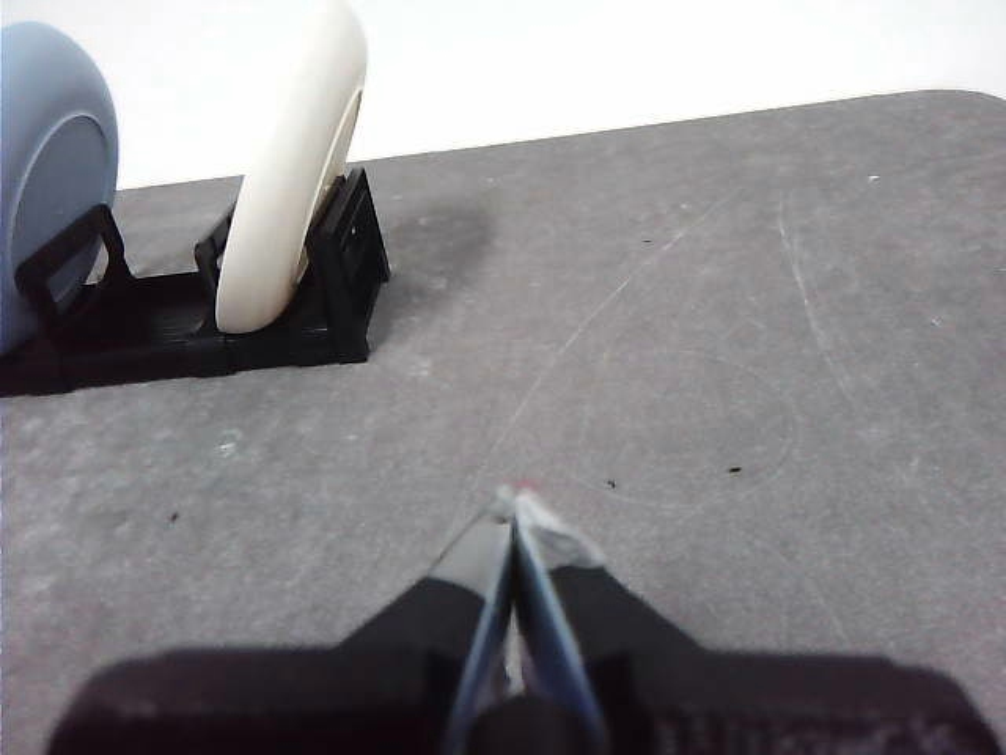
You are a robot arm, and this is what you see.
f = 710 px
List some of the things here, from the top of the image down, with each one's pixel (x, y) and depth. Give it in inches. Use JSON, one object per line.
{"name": "blue plate", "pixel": [58, 132], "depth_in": 15.0}
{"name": "white plate", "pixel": [263, 263], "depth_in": 13.6}

